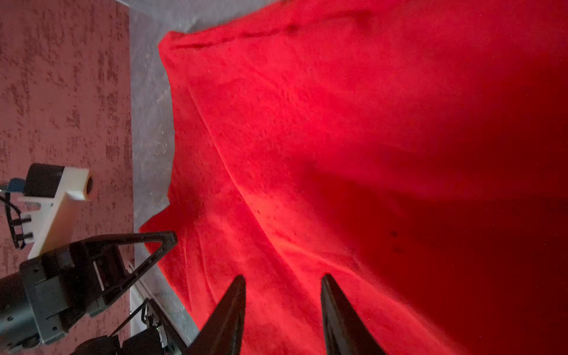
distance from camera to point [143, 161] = 47.1 cm.
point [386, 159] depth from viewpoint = 11.0 cm.
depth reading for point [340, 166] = 12.6 cm.
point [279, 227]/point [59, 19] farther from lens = Point [59, 19].
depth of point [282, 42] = 13.8 cm.
